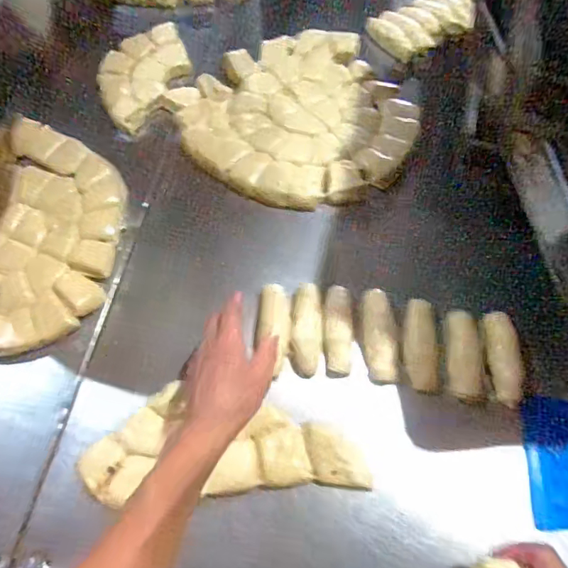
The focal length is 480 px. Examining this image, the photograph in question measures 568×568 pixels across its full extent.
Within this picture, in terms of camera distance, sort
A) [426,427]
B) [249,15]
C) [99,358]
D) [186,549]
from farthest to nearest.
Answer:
[249,15], [99,358], [426,427], [186,549]

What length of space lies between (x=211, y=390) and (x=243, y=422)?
0.04 meters

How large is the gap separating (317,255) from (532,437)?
0.31 metres

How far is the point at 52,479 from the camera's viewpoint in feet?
1.72

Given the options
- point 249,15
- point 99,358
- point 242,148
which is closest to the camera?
point 99,358

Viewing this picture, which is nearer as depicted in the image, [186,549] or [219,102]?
[186,549]

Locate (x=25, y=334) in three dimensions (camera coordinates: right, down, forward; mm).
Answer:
(-305, 60, 577)

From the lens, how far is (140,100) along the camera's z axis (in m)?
0.72

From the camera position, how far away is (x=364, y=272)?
59.4 centimetres

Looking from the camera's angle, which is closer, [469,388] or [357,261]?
[469,388]

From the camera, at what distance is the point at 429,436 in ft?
1.70

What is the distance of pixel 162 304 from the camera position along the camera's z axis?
2.074ft

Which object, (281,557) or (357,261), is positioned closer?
(281,557)

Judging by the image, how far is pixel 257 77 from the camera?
724 millimetres

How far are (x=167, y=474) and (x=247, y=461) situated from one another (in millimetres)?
158

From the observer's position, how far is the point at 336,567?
478mm

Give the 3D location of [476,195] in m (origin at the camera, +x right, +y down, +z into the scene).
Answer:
(0.214, -0.098, 0.534)

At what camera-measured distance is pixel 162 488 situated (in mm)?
357

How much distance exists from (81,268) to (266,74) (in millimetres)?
392

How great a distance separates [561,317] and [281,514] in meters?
0.36

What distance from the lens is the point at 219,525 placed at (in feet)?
1.59

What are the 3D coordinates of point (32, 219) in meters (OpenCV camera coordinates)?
(-0.331, -0.086, 0.641)

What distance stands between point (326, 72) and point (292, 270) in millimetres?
327
